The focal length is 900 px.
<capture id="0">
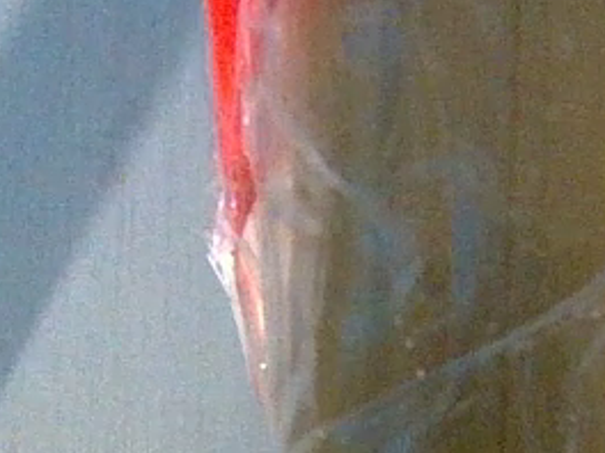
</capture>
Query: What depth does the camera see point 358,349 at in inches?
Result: 2.4 in
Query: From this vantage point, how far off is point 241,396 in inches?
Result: 5.8 in
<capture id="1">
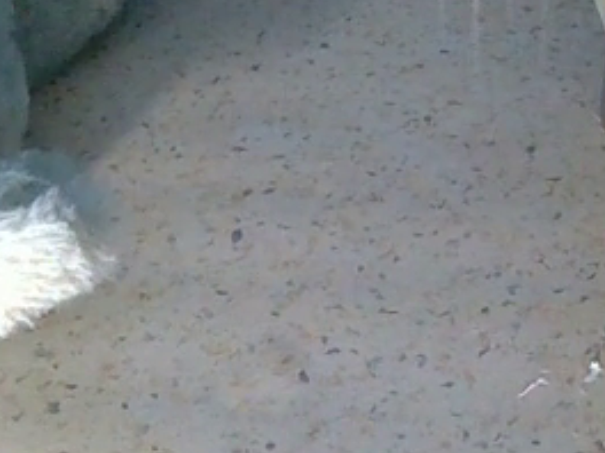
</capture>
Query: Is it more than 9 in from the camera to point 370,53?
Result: Yep
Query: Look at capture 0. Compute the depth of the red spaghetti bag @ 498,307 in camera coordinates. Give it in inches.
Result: 2.3 in
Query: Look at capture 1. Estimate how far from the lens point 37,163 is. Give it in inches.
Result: 7.6 in
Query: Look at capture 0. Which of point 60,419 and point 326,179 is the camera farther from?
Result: Point 60,419
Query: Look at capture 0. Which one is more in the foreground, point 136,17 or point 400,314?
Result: Point 400,314
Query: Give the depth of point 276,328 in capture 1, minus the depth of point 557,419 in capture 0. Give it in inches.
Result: 7.0 in
